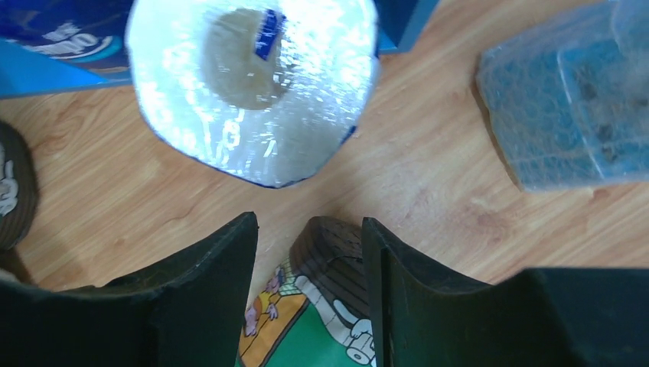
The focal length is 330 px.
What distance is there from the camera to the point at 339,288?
151 mm

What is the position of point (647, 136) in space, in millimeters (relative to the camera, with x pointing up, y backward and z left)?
(20, -145, -145)

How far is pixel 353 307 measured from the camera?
0.149 metres

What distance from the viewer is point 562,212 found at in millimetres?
242

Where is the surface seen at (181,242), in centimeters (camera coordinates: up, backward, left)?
(-5.0, -26.5, 11.3)

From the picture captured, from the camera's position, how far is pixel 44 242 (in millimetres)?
274

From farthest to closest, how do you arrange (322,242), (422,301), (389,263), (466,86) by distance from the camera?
(466,86)
(322,242)
(389,263)
(422,301)

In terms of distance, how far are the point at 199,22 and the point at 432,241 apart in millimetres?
210

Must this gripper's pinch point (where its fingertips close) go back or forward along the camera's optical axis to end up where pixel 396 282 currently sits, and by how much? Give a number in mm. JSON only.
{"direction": "back", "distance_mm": 76}

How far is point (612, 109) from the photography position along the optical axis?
0.154 meters

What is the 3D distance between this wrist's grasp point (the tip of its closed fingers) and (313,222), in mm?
45

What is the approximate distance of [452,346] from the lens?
0.154ft

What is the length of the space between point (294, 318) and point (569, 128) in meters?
0.176

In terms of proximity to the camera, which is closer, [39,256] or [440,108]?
[440,108]

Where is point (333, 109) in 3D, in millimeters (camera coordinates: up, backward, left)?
(30, -138, -5)

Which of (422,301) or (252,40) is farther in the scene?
(252,40)

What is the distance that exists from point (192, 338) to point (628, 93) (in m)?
0.197

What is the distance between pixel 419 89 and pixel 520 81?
7.0 cm

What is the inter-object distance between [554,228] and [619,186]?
2.15 inches

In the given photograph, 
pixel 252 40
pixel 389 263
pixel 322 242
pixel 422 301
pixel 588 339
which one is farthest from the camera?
pixel 322 242

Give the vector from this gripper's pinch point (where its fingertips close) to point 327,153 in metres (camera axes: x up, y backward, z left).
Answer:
(0.030, 0.008, -0.009)

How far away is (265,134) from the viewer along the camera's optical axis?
0.140m

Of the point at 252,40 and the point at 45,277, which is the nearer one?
the point at 252,40

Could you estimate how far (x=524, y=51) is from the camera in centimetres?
19.3

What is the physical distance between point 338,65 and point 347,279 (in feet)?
0.310

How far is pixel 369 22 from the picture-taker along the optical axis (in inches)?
5.11

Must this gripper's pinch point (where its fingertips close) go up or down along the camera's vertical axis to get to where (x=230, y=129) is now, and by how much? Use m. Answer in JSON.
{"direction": "up", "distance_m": 0.040}
